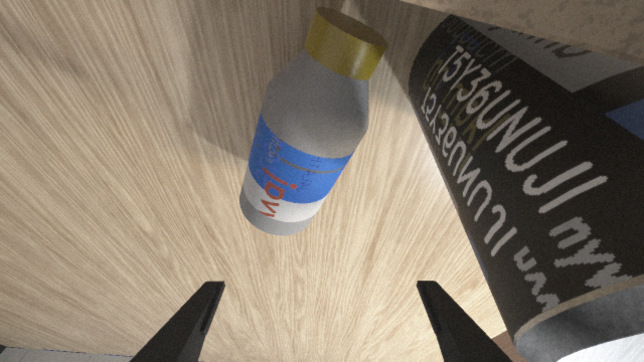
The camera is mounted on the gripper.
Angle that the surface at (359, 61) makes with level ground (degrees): 21°
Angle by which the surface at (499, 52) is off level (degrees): 90°
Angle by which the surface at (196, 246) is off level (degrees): 0°
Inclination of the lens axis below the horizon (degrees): 46°
